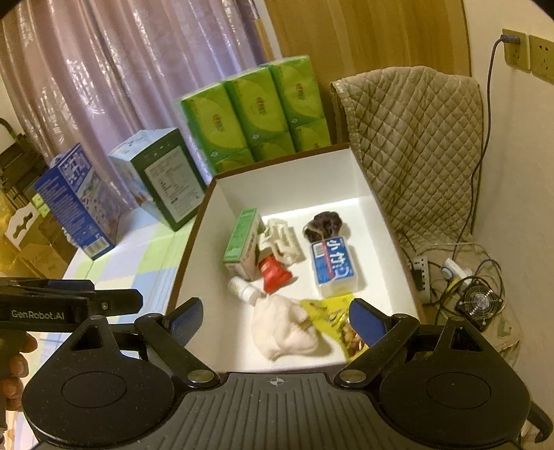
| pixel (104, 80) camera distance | 104 centimetres |
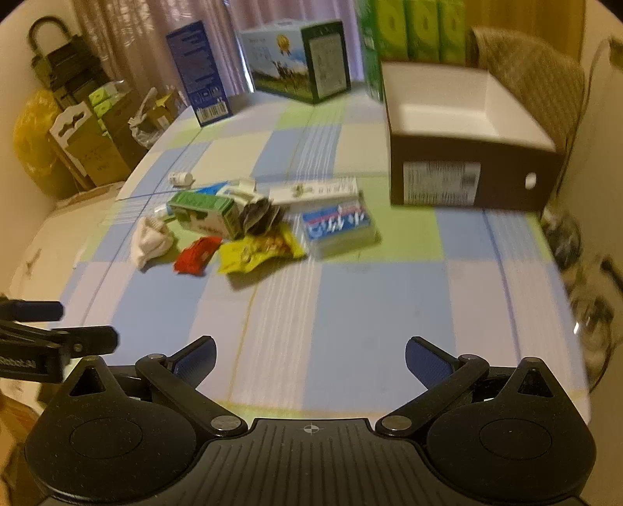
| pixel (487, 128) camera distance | 48 centimetres |
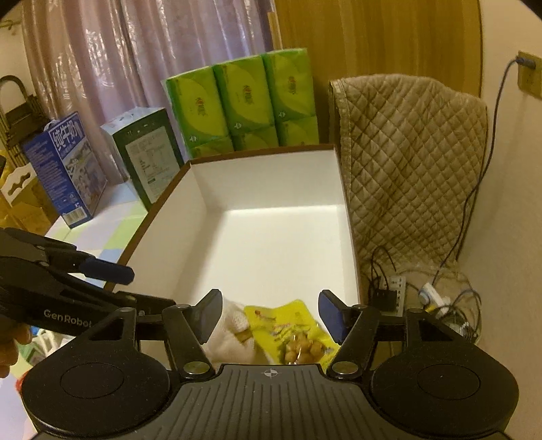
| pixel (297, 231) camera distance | 41 centimetres |
